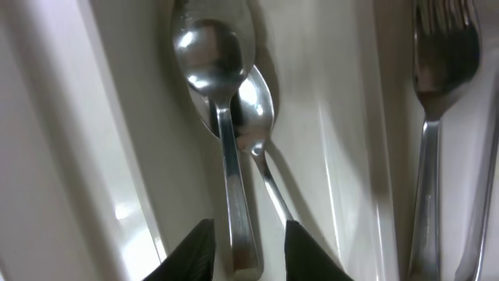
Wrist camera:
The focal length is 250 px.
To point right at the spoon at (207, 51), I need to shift 1.8 cm left and 6.0 cm up.
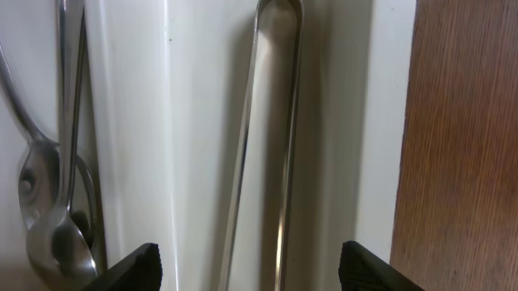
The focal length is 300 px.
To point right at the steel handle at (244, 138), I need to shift 0.3 cm left and 1.0 cm up.
